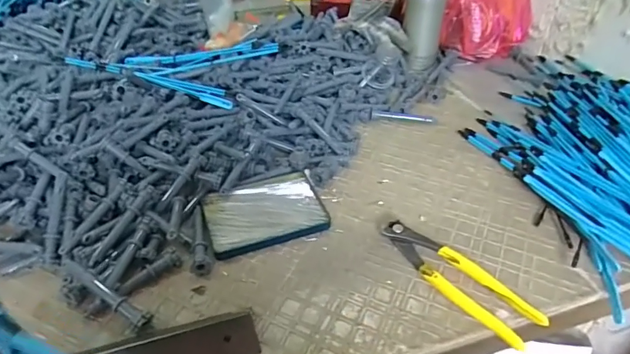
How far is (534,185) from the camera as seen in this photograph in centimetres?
49.2

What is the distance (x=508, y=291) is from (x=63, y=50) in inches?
28.11

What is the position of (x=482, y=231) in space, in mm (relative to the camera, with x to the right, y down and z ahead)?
(179, 58, 462)

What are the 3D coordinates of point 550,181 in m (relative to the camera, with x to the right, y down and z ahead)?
(0.265, 0.005, 0.485)

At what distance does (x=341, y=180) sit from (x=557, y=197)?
0.786ft

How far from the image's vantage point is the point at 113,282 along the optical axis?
39.7 centimetres

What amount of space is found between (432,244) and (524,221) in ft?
0.383

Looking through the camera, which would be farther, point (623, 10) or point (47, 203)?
point (623, 10)

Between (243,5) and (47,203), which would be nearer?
(47,203)

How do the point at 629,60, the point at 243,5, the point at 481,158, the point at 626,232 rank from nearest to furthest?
the point at 626,232
the point at 481,158
the point at 629,60
the point at 243,5

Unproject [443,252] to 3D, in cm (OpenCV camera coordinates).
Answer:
(12.7, 7.4, 42.6)

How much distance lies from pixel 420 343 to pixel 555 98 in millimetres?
424

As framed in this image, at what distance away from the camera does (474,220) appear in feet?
1.557

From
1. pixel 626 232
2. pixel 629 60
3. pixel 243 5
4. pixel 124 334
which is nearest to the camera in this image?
pixel 124 334

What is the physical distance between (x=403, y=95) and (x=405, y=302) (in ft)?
1.221

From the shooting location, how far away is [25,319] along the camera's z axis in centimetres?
38.6

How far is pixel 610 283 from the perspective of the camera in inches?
15.72

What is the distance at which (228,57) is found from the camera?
645mm

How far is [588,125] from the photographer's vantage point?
0.535 metres

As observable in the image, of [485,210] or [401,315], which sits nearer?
[401,315]

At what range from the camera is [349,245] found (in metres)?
0.449

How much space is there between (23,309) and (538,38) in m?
0.849

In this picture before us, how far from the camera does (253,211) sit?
49.2 centimetres
